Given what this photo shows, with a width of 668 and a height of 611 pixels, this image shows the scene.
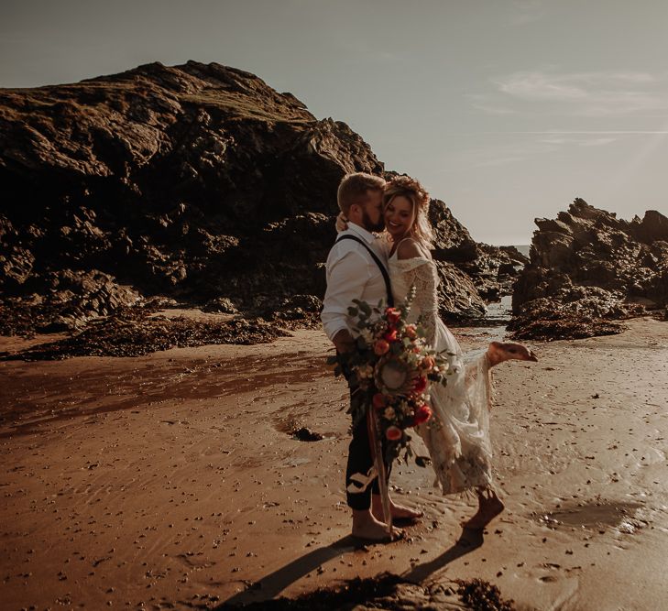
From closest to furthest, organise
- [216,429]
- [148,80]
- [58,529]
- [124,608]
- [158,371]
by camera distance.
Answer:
[124,608], [58,529], [216,429], [158,371], [148,80]

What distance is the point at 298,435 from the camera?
616cm

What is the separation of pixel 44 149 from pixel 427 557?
26803mm

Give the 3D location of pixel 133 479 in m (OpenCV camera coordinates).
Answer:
(-1.78, 1.54, 5.05)

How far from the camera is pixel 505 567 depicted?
3.40 meters

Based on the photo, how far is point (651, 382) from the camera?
8219mm

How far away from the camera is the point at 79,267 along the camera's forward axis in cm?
2448

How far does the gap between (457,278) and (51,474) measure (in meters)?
24.2

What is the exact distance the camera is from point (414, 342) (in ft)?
10.8

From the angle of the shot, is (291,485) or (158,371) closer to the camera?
(291,485)

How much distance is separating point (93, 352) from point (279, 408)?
6.73m

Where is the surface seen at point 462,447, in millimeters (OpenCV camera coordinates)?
(839, 929, 3719)

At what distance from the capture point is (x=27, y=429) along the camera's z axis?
6.83m

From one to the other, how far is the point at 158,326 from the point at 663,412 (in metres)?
12.8

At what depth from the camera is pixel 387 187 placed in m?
3.71

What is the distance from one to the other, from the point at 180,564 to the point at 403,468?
84.9 inches

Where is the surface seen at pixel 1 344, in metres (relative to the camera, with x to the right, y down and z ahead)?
(-8.03, 0.95, 13.73)

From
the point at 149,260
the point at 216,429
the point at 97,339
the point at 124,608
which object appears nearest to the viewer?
the point at 124,608

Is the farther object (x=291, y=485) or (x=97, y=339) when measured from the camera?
(x=97, y=339)

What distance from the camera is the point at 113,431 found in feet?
21.5

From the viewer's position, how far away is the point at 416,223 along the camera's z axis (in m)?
3.69

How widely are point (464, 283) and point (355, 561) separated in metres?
25.5

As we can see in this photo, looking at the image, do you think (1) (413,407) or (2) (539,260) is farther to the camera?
(2) (539,260)
